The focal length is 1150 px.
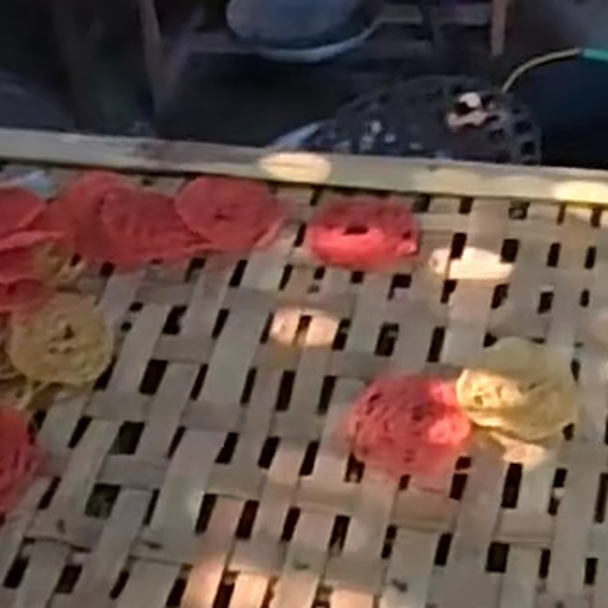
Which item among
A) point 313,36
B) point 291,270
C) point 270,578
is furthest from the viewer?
point 313,36

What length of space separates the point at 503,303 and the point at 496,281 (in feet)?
0.060

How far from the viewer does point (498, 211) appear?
72.1 centimetres

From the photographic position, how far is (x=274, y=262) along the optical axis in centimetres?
70.1

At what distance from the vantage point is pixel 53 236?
690mm

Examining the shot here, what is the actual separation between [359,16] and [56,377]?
1840mm

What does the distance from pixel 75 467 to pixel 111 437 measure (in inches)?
1.02

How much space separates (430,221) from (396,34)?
176.0 cm

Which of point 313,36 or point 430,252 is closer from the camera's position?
point 430,252

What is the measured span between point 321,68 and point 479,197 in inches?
66.10

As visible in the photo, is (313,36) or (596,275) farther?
(313,36)

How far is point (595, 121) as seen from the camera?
2.234 metres

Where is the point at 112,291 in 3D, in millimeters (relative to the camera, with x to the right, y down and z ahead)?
(-114, -7, 699)

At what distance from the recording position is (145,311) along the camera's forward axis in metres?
0.689

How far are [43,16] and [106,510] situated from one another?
194.9 cm

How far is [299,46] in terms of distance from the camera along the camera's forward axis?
2.320 metres

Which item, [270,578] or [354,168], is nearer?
[270,578]

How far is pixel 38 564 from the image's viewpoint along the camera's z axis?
0.581 m

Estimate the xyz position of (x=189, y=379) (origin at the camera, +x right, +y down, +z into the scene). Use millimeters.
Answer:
(-64, 43, 652)

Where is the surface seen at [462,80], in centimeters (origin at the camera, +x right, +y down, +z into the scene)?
(29.4, -41.3, 212.0)

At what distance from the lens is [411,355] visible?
645 mm

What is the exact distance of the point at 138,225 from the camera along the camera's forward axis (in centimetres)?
70.2

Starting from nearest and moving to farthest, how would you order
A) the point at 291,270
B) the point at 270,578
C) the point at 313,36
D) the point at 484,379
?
the point at 270,578 → the point at 484,379 → the point at 291,270 → the point at 313,36
